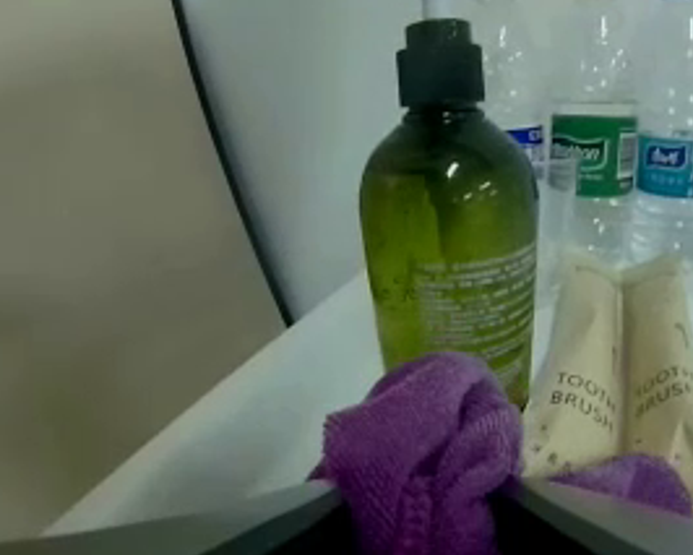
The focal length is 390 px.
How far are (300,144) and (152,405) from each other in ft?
1.195

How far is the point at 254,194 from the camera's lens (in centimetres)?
57.2

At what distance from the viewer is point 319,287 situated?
575 mm

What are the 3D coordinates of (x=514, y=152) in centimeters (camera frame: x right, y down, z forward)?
(4.8, -3.8, 10.7)

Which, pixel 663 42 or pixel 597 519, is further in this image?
pixel 663 42

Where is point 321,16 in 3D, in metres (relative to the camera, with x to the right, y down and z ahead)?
(-0.039, -0.292, 0.409)

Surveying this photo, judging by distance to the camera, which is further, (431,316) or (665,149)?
(665,149)

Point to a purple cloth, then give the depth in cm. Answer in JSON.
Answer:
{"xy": [425, 545], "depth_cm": 7.3}

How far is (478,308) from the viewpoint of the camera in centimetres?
11.2

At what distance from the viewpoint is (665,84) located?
197mm

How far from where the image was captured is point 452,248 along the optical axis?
10.7 cm

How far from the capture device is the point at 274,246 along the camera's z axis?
1.933 ft

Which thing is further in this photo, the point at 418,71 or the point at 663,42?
the point at 663,42

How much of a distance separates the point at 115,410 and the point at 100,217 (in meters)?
0.218

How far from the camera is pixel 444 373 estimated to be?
0.326 feet

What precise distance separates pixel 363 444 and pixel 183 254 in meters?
0.482

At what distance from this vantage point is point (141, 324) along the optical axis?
468 mm

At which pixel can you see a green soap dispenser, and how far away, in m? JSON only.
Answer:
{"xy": [449, 241], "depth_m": 0.107}

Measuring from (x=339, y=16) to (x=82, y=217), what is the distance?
1.183 feet
